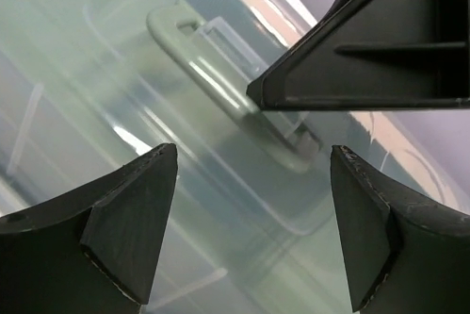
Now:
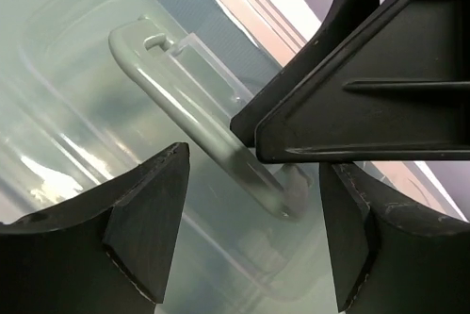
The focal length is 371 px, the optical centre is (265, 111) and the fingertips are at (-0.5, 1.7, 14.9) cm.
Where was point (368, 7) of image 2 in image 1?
out of view
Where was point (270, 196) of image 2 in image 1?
[284, 155]
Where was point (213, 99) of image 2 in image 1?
[236, 67]
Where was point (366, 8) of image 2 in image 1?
out of view
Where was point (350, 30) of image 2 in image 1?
[344, 4]
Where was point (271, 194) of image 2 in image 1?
[285, 154]
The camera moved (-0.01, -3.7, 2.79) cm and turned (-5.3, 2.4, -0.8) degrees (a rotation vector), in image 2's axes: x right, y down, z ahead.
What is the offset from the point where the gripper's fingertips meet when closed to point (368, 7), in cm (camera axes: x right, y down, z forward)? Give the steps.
Same point in image 1: out of view, so can't triangulate
Depth by eye ≈ 17.6 cm
Right of the camera = (x − centre x) × depth ÷ focal length = (368 − 265) × 17.6 ÷ 371 = 4.9 cm
Down from the camera = (y − centre y) × depth ÷ focal length = (7 − 111) × 17.6 ÷ 371 = -4.9 cm
Offset = (right, down, depth) − fingertips = (4.9, -4.9, 17.6) − (-0.5, 1.7, 14.9) = (5.4, -6.6, 2.7) cm
Between the fingers? no
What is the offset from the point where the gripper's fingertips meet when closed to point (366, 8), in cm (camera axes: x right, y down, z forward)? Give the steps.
Same point in image 1: out of view, so can't triangulate
Depth by eye ≈ 17.5 cm
Right of the camera = (x − centre x) × depth ÷ focal length = (366 − 265) × 17.5 ÷ 371 = 4.8 cm
Down from the camera = (y − centre y) × depth ÷ focal length = (8 − 111) × 17.5 ÷ 371 = -4.9 cm
Offset = (right, down, depth) − fingertips = (4.8, -4.9, 17.5) − (-0.5, 1.7, 14.9) = (5.3, -6.6, 2.6) cm
Between the fingers? no
